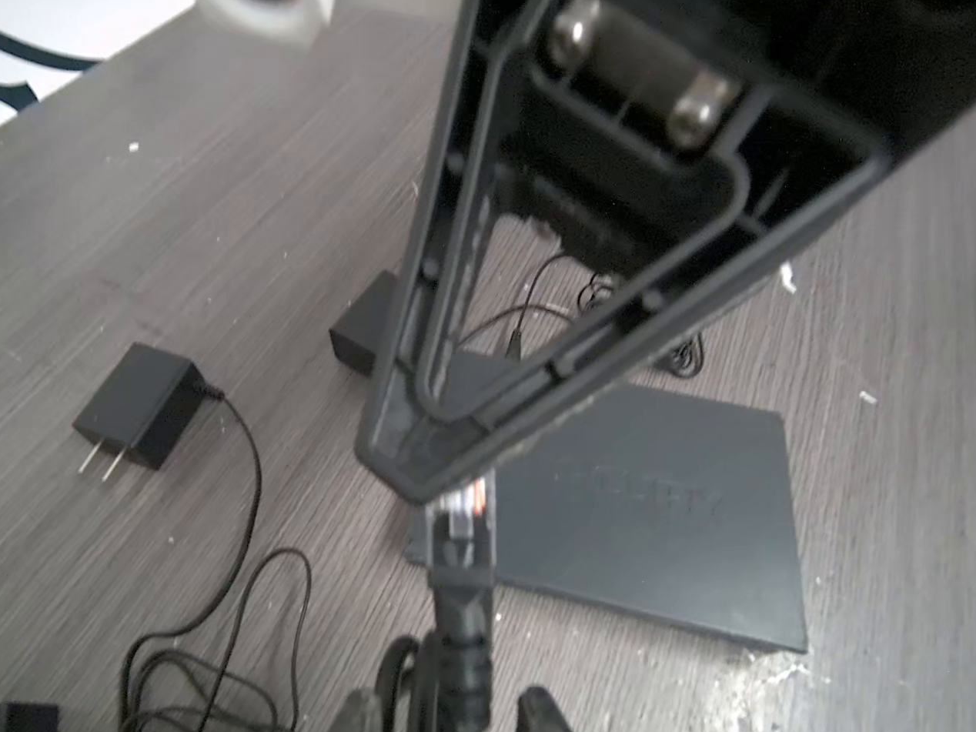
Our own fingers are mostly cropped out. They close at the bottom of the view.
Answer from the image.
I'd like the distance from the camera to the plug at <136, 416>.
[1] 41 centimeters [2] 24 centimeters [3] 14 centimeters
[2] 24 centimeters
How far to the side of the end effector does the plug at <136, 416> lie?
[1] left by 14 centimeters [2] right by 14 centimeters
[1] left by 14 centimeters
